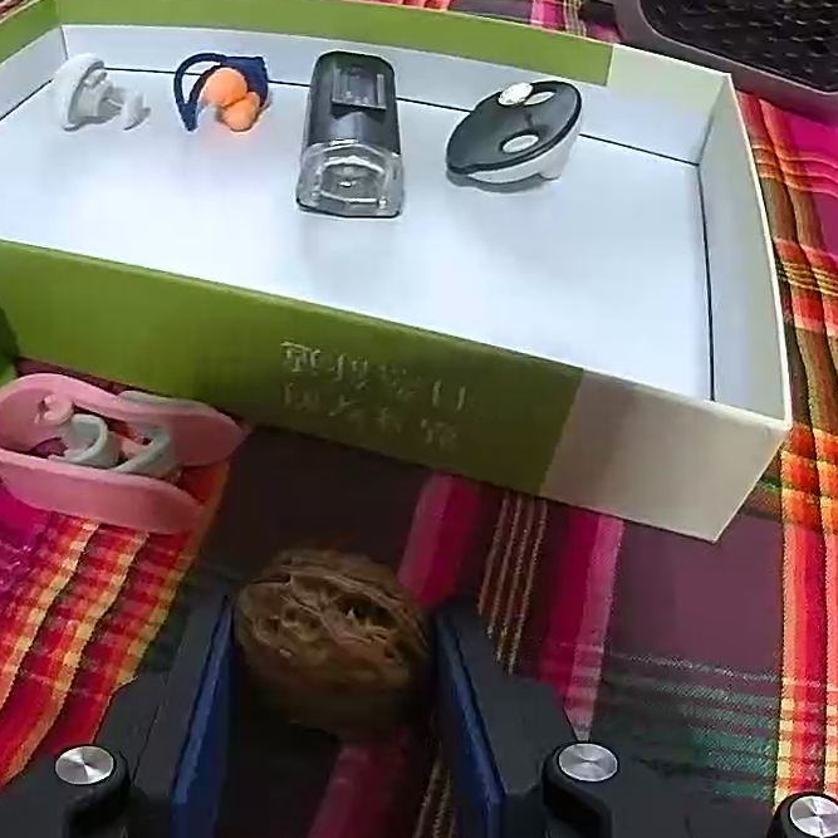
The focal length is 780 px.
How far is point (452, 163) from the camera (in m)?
0.20
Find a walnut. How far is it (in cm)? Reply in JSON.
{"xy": [332, 650], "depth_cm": 10.5}
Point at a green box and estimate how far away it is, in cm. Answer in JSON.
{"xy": [395, 386], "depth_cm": 13.3}
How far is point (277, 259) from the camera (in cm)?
19.0
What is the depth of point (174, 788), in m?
0.08
